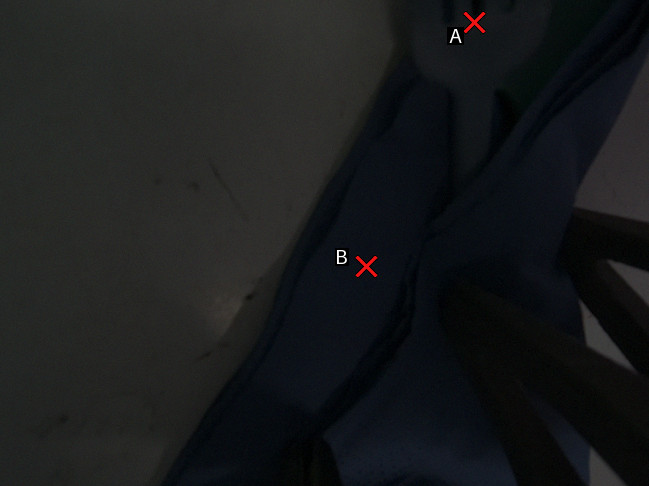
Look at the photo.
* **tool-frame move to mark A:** 1 inch right, then 3 inches up, then 1 inch forward
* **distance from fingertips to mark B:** 2 inches
